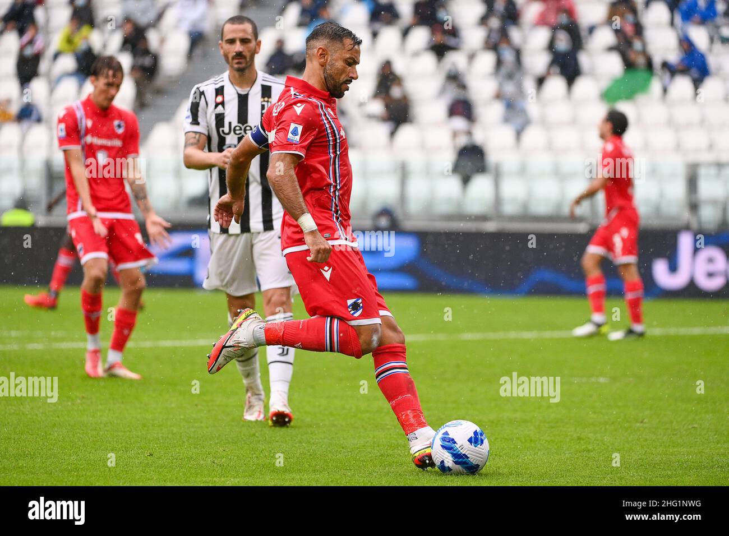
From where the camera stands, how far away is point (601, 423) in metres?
6.23

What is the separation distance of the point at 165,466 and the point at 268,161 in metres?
2.25

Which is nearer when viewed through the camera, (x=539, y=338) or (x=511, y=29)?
(x=539, y=338)

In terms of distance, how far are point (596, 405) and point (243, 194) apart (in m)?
3.00

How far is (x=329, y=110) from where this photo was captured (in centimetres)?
490

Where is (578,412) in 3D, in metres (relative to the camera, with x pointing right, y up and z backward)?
(1.35, -0.91, -6.61)

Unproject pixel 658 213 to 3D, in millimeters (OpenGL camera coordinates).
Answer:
(4362, 803, -15531)

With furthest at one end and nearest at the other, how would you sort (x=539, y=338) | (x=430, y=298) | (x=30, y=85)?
1. (x=30, y=85)
2. (x=430, y=298)
3. (x=539, y=338)

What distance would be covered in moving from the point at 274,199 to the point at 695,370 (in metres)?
4.24

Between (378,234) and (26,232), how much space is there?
4.97 m

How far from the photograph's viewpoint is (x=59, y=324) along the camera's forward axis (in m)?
11.3

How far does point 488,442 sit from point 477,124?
43.7 feet

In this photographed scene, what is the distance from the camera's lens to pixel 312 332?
4840 millimetres

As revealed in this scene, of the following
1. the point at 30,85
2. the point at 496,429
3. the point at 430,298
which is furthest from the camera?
the point at 30,85

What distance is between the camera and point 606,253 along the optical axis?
11.5 meters

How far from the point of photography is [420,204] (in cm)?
1555

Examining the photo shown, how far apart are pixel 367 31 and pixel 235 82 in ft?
42.9

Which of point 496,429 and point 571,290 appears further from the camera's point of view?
point 571,290

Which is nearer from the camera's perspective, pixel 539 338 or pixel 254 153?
pixel 254 153

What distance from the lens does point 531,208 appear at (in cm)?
1549

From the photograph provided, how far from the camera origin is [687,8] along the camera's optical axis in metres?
19.6

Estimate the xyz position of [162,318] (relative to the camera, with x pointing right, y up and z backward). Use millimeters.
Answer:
(-2322, -578, -12062)

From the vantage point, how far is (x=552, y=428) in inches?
237
